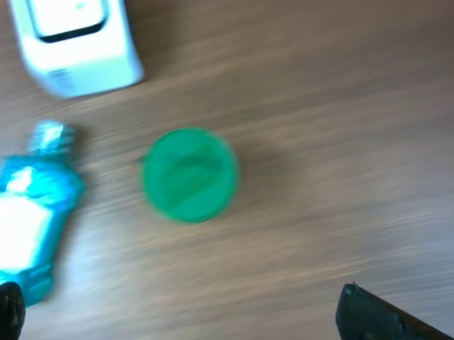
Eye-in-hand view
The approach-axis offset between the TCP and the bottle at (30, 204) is 0.181 meters.
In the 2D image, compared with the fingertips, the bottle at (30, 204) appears higher.
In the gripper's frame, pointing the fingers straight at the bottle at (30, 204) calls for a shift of 0.135 meters left and 0.069 meters down.
